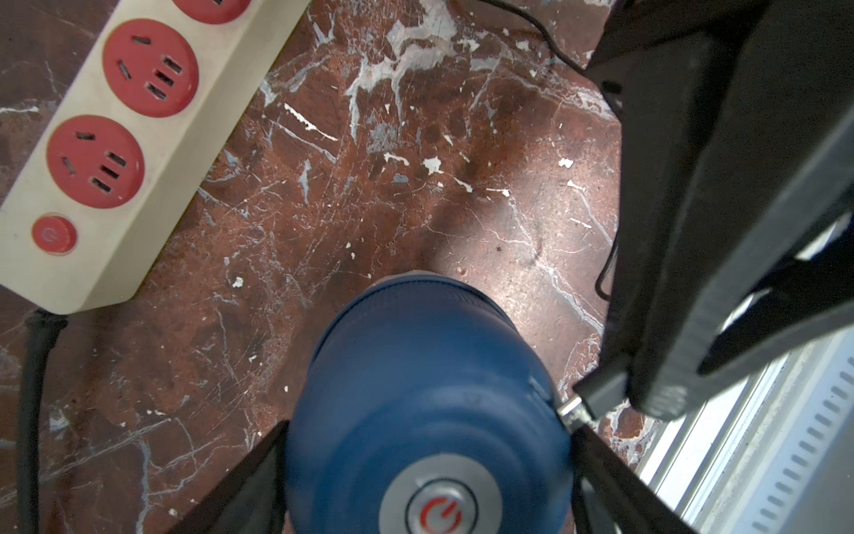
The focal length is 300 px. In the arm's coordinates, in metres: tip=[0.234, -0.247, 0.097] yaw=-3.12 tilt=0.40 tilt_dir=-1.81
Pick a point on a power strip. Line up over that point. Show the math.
Power strip: at (78, 252)
Where the gripper would land: (425, 435)
Offset right in the image: about -0.149 m
Offset up in the image: about 0.053 m
Image right, in the arm's axes = (cos(yaw), sin(yaw)) = (cos(-3.12), sin(-3.12)) = (-1.000, -0.022)
Image up, in the arm's axes = (-sin(yaw), cos(yaw)) = (0.022, -1.000)
Move = offset right * image right + offset up * image up = -0.149 * (-1.000, -0.022) + 0.053 * (0.022, -1.000) = (0.150, -0.050) m
Target = tip + move = (0.234, -0.247) + (0.150, -0.050) = (0.384, -0.297) m
Distance to move = sqrt(0.150^2 + (-0.050)^2) = 0.158 m
Lined up to begin with (within 0.02 m)? 0.158 >= 0.02, so no
